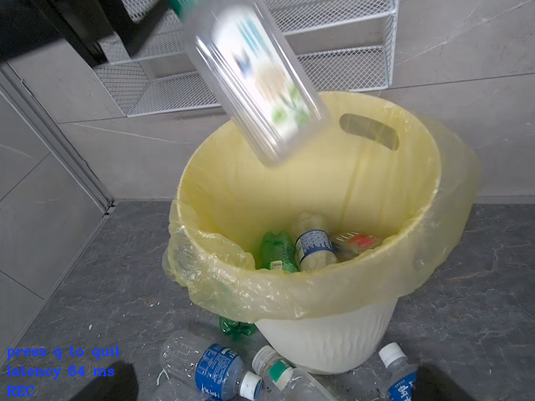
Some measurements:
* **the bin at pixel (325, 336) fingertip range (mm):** 234
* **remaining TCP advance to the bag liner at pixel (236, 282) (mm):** 111
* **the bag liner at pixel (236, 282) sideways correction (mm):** left: 26
